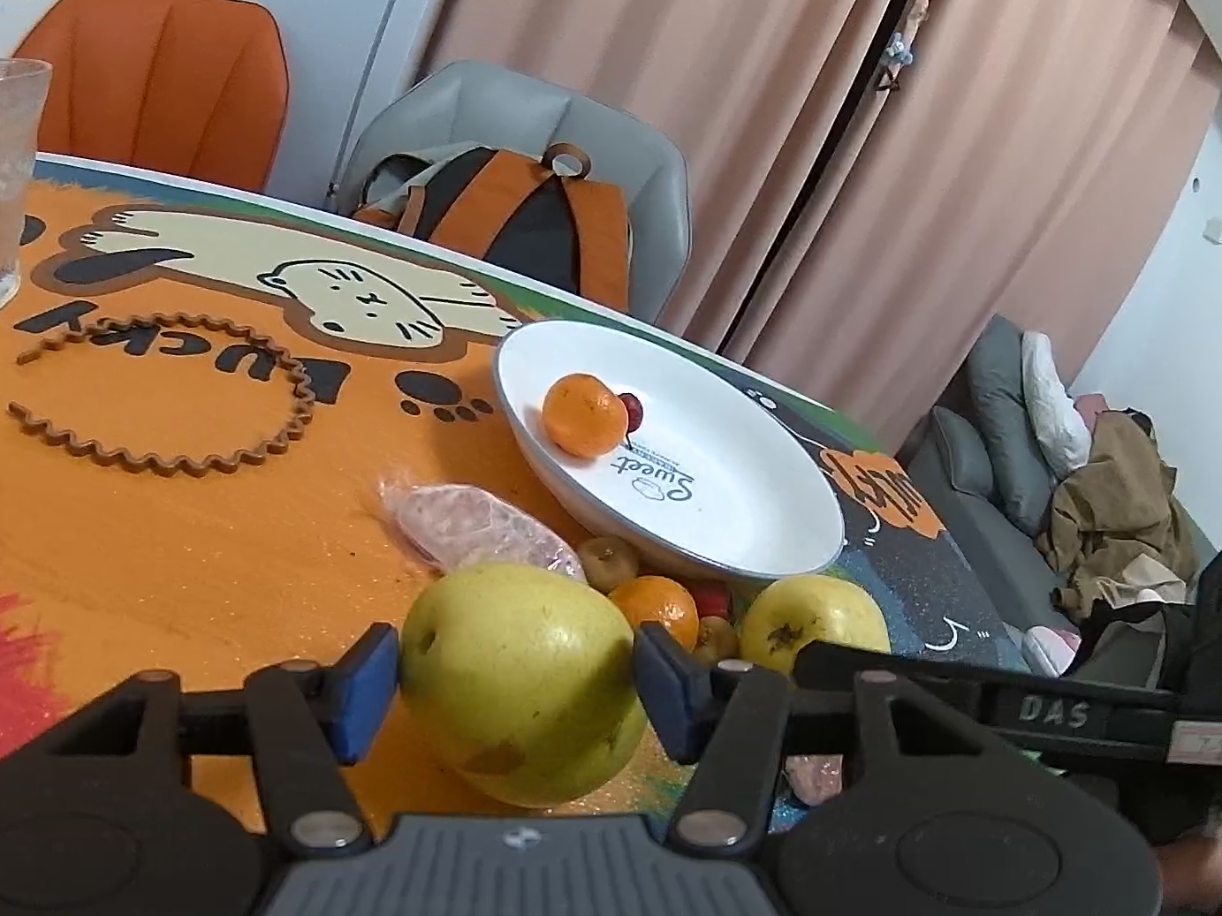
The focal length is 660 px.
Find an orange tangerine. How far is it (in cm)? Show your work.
Location: (581, 415)
Edges: (551, 387), (615, 446)
Size in pixels = √((615 - 551)² + (446 - 387)²) = 87 px
Physical size ≈ 4.3 cm
Distance from the camera = focal length · physical size / size in pixels = 660 · 4.3 / 87 = 32.6 cm
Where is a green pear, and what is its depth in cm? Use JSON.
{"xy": [518, 662], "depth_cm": 12.8}
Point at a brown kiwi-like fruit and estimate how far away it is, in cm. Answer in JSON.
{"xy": [606, 559], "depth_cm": 25.2}
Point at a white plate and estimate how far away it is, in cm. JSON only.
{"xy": [714, 491], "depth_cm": 36.4}
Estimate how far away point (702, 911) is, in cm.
4.8
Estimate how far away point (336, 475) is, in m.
0.27
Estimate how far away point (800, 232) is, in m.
1.50
